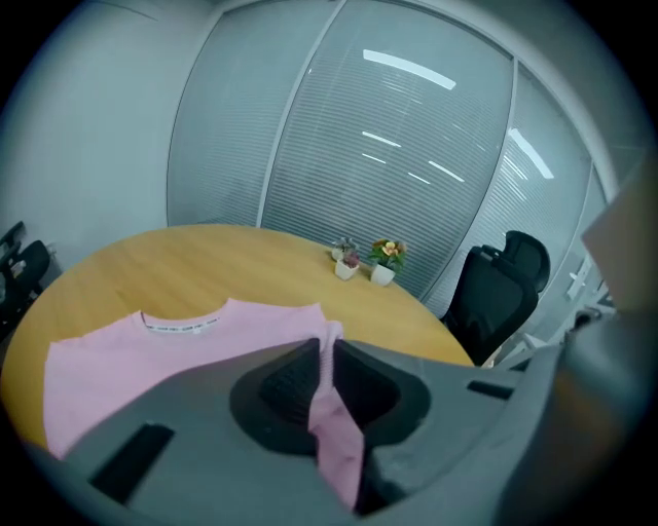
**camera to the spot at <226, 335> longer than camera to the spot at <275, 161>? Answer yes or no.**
no

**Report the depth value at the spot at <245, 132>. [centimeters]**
The z-distance from the camera to the spot at <245, 132> is 66.0 cm.

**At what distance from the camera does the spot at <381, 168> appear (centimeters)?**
By my estimate, the spot at <381, 168> is 64.5 cm from the camera.

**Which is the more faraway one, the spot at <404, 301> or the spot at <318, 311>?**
Of the spot at <404, 301> and the spot at <318, 311>, the one sitting further away is the spot at <404, 301>.

